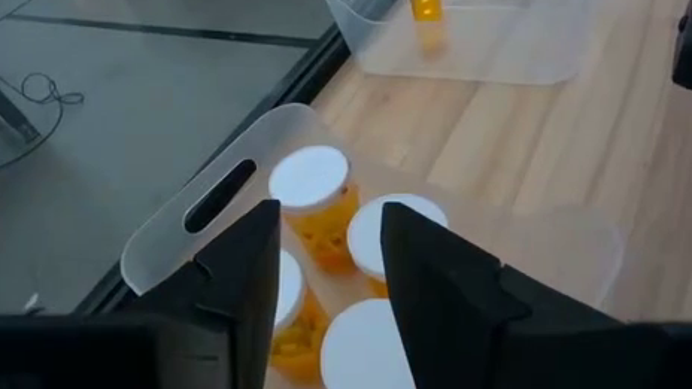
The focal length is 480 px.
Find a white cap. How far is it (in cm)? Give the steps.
Location: (310, 175)
Edges: (270, 178), (346, 178)
Size in pixels = 346 - 270 = 76 px
Actual size ≈ 4.3 cm
Distance = focal length * actual size / size in pixels = 480 * 4.3 / 76 = 27.2 cm
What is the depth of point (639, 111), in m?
0.307
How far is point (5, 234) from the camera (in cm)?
193.4
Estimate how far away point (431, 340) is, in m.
0.078
